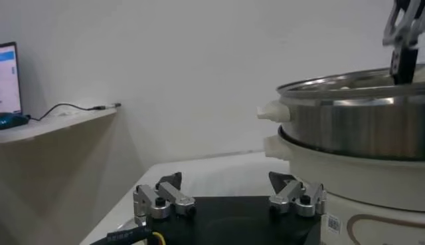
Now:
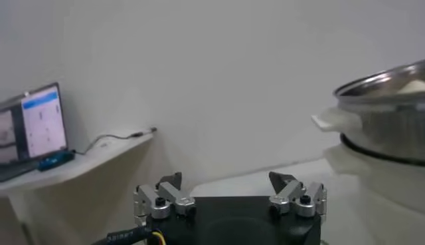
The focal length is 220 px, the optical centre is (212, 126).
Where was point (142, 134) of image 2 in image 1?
[105, 107]
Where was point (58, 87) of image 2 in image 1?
[16, 48]
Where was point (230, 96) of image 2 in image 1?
[196, 81]
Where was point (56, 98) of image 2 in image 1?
[13, 59]
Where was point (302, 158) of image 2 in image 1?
[256, 148]
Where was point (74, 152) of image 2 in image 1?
[29, 117]
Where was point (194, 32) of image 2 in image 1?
[168, 12]
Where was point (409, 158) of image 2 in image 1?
[317, 146]
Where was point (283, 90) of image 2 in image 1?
[246, 82]
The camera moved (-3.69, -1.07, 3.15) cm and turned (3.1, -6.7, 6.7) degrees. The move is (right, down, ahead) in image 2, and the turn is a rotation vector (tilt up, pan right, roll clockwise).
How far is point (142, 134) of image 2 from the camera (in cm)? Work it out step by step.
Match in image 1: (105, 107)
Lens distortion: small
With the camera's turn undone = (105, 107) rotated by (-3.1, 6.7, -6.7) degrees = (135, 130)
Disparity in x = 135 − 142 = -7 px, too small to triangulate
Estimated depth ≈ 71.1 cm
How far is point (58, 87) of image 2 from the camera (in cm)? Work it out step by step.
Match in image 1: (16, 48)
Lens distortion: small
With the camera's turn undone = (16, 48) rotated by (-3.1, 6.7, -6.7) degrees = (54, 87)
Disparity in x = 54 − 58 = -4 px, too small to triangulate
Estimated depth ≈ 78.3 cm
